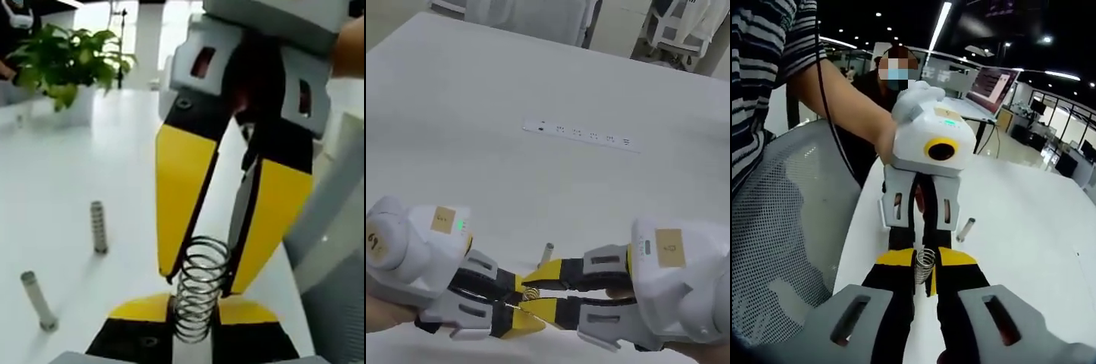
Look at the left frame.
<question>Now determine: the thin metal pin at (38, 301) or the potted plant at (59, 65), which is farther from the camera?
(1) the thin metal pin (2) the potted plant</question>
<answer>2</answer>
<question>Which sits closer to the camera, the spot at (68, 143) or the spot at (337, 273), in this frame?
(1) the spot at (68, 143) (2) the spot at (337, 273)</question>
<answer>2</answer>
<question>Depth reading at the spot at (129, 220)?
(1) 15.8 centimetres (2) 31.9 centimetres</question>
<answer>2</answer>
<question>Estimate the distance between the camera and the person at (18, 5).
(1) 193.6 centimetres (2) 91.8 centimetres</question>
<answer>2</answer>
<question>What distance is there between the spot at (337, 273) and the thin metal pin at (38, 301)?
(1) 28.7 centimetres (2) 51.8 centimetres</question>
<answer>1</answer>
